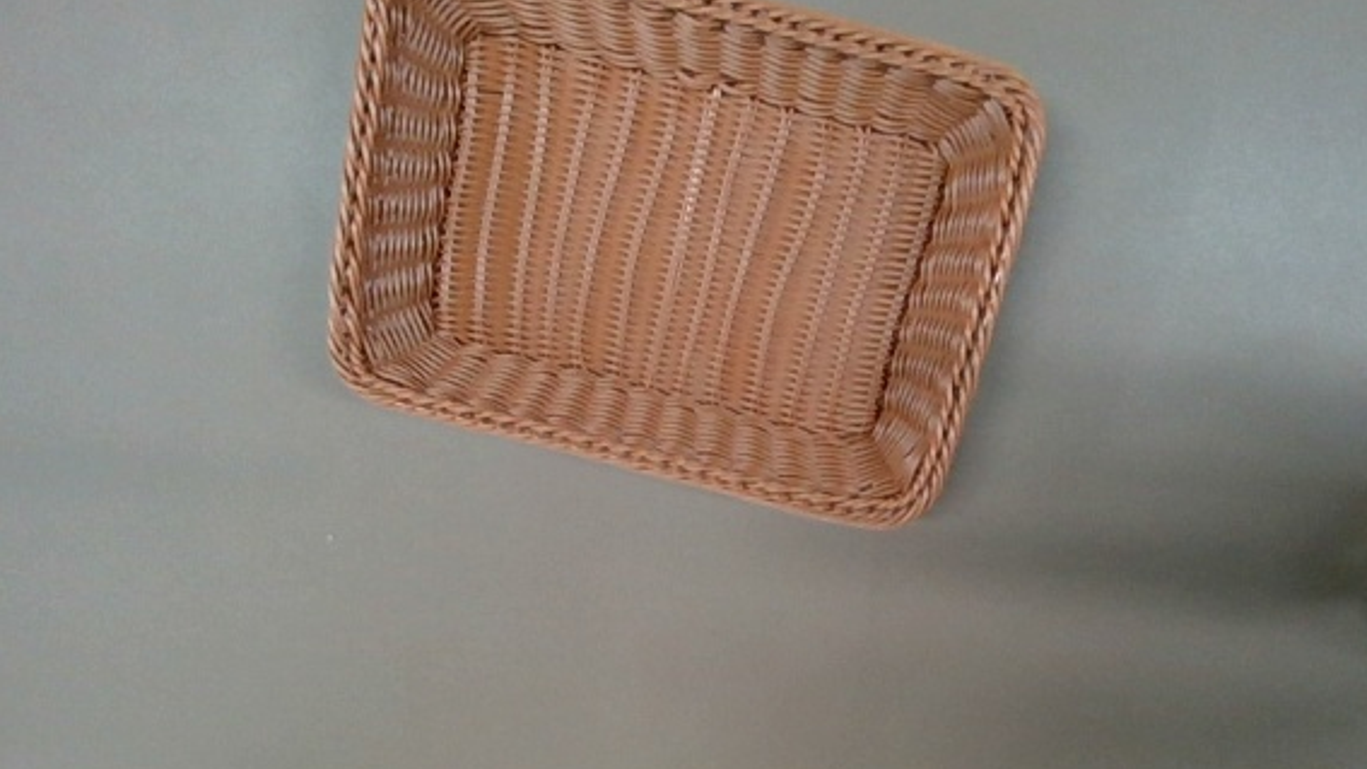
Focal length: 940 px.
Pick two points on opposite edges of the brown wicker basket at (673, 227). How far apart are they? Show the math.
True size ≈ 34.0 cm
Edge pixels: (351, 142), (994, 311)
Size in the image = √((994 − 351)² + (311 − 142)²) = 665 px
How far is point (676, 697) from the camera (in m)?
0.614
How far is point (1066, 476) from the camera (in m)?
0.568
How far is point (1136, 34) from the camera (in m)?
0.503
